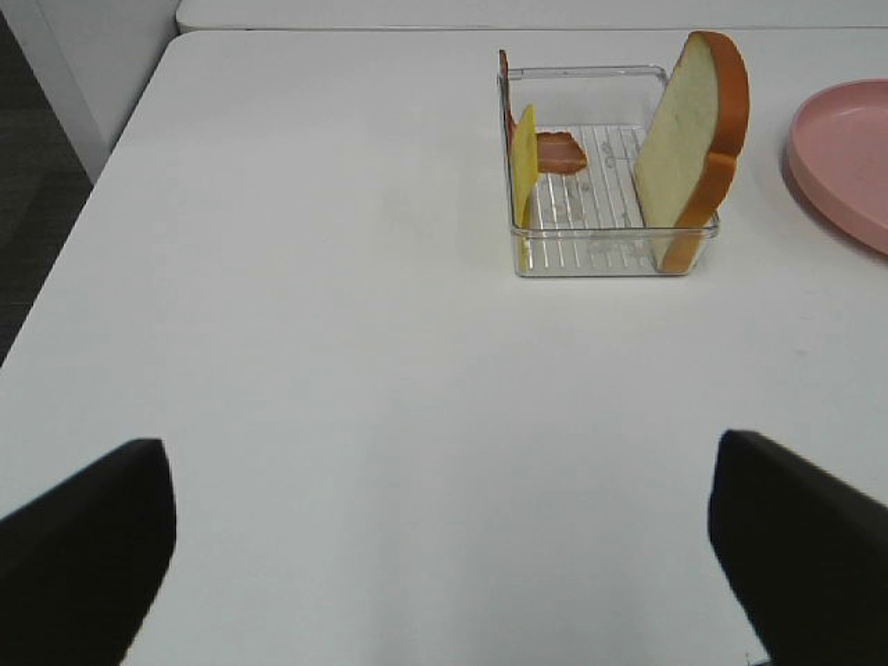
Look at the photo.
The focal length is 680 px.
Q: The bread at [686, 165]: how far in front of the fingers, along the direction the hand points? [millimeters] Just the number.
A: 334
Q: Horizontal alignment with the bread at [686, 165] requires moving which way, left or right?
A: right
